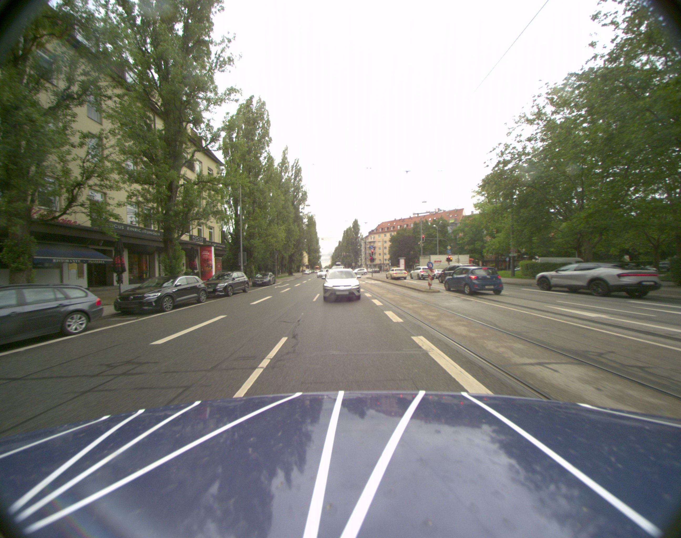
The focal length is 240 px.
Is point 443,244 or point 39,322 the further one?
point 443,244

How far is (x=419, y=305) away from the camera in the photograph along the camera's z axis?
31.8 ft

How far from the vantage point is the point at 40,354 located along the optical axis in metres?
5.38

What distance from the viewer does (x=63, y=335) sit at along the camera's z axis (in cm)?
619

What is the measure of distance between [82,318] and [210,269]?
57.2 ft

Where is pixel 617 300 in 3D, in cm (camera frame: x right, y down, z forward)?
(1235, 128, 1073)

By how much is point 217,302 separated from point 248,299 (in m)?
1.75

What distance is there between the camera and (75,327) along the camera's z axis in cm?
653

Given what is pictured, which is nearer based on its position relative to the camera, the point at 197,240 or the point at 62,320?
the point at 62,320

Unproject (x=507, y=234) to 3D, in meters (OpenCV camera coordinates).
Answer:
(24.83, -5.62, 35.83)

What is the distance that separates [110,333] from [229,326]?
342cm

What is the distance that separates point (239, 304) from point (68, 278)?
46.9 feet

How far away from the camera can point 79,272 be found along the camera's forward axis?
56.5 feet

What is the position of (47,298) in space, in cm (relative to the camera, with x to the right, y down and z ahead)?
(-855, 79, 695)

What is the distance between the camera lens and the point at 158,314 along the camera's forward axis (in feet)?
31.7

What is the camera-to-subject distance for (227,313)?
9.64 metres

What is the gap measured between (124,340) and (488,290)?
13765 millimetres

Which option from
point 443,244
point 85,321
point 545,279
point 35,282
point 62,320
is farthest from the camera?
point 443,244

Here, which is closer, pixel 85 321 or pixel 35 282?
pixel 85 321

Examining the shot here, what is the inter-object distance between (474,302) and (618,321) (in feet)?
13.6

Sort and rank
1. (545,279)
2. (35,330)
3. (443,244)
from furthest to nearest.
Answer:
(443,244) > (545,279) > (35,330)

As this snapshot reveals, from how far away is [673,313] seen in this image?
7708 mm

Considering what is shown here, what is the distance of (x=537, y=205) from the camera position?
834 inches
